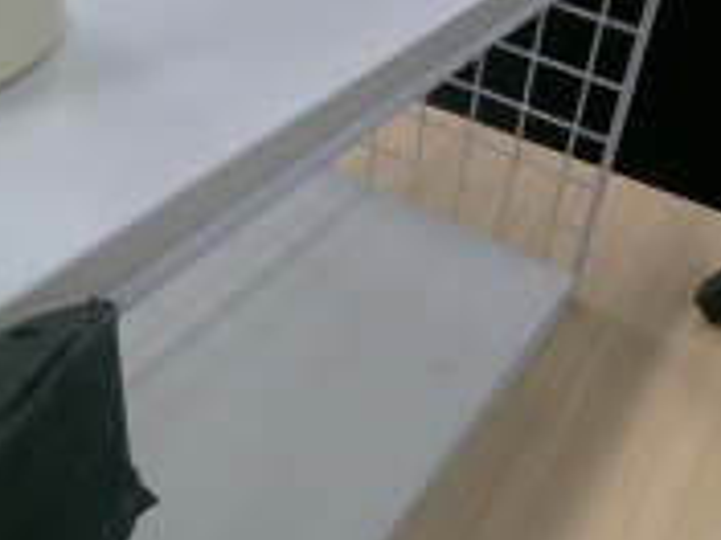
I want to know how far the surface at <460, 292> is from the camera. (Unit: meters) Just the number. 0.412
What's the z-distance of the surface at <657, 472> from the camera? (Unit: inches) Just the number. 14.1
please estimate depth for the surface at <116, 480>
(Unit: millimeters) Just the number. 94
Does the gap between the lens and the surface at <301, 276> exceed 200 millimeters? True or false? true
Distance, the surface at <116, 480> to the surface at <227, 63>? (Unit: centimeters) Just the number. 9.7
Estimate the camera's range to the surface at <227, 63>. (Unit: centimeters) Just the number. 16.9
